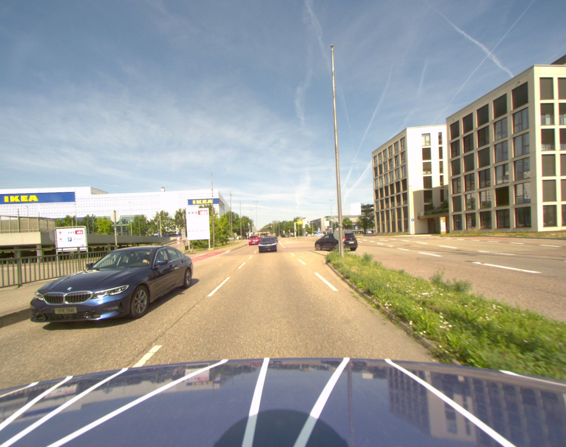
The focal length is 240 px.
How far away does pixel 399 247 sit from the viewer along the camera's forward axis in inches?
911

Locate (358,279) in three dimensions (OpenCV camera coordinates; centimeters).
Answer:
(223, 171, 726)

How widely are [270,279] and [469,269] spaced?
8062 millimetres

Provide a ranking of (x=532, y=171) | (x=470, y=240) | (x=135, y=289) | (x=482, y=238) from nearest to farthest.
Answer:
(x=135, y=289)
(x=470, y=240)
(x=482, y=238)
(x=532, y=171)

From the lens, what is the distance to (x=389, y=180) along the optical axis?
232 ft

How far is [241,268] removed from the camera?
1297 centimetres

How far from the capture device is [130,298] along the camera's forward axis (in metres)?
4.23

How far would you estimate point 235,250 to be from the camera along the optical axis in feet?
106

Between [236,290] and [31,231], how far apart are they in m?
30.8

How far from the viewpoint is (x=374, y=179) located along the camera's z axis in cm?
7858

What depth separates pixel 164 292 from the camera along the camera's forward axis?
18.6ft

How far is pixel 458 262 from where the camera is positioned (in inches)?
475

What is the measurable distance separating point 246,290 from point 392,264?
7.95 meters

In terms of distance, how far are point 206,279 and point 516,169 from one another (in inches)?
1931

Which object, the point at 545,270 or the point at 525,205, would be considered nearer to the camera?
the point at 545,270

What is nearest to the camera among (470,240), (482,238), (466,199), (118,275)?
(118,275)

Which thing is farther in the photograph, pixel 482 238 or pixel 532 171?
pixel 532 171

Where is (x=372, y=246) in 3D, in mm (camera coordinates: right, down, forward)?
(9591, 2595, 26463)

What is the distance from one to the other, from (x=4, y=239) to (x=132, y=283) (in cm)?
3306

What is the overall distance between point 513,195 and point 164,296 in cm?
5033

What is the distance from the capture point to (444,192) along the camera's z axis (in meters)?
61.9

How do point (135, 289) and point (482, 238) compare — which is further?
point (482, 238)

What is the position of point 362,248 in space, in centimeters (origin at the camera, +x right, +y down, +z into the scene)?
(754, 250, 2330)
